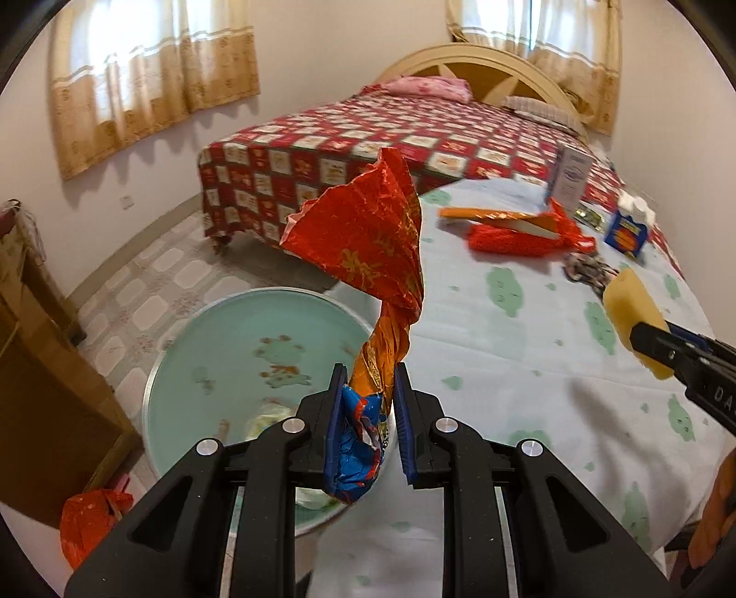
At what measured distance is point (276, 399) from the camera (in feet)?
1.203

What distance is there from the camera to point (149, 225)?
4.577 ft

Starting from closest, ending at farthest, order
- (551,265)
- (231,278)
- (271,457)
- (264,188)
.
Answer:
(271,457), (551,265), (264,188), (231,278)

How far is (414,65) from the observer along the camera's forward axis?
178.4cm

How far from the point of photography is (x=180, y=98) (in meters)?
1.093

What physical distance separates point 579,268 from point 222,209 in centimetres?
121.4

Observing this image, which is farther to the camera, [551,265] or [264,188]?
[264,188]

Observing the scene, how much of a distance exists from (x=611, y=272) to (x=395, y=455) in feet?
1.019

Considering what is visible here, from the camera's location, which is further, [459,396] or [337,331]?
[337,331]

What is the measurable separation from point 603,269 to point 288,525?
14.82 inches

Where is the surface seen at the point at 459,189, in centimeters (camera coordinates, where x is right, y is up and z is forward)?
(14.3, 17.7, 40.4)

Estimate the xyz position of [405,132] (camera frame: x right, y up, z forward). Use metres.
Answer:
(0.109, 0.491, 0.712)

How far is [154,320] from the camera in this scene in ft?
3.292

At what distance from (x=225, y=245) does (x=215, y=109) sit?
1.135 metres

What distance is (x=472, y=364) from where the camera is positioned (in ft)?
0.650

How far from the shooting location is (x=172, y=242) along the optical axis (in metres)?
1.423

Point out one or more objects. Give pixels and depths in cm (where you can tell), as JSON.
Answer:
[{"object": "table", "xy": [529, 344], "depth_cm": 21.7}, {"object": "twisted red foil wrapper", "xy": [368, 243], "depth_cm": 9.5}, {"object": "pale green round bin", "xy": [192, 368], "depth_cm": 24.7}, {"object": "red plastic bag", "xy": [92, 519]}]

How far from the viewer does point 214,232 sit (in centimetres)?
113.0
